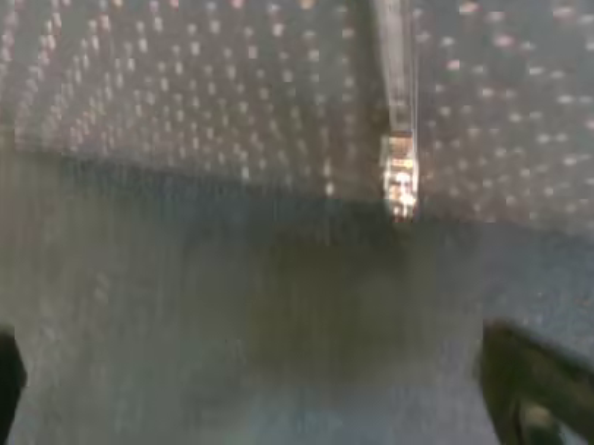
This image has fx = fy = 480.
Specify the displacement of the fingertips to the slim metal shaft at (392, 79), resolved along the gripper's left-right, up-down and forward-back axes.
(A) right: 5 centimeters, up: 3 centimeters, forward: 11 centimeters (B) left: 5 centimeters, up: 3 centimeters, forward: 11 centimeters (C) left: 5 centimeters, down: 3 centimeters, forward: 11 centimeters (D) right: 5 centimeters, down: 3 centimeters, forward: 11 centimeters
A
